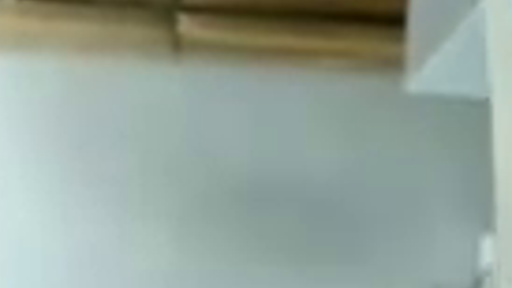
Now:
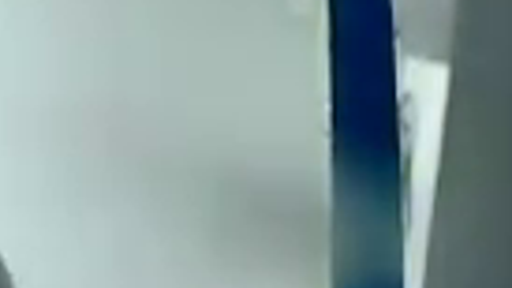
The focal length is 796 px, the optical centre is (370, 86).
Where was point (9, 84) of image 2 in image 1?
[97, 266]
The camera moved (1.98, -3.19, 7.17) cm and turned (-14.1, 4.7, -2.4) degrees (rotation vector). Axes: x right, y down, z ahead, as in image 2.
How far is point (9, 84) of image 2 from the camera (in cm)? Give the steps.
Same point in image 1: (97, 266)
Lens distortion: too large to triangulate
Estimated depth ≈ 145.2 cm
